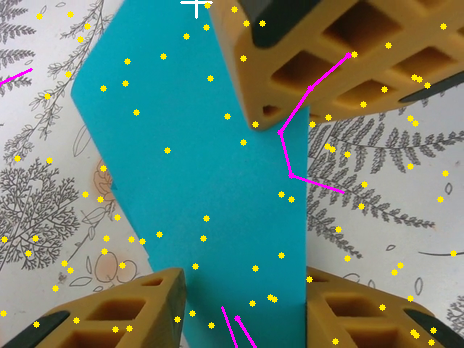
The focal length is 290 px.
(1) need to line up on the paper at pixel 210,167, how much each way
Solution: Shift it 0.8 centimetres to the left and 3.3 centimetres up.
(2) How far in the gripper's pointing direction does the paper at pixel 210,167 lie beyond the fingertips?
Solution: Looks like 1.6 centimetres.
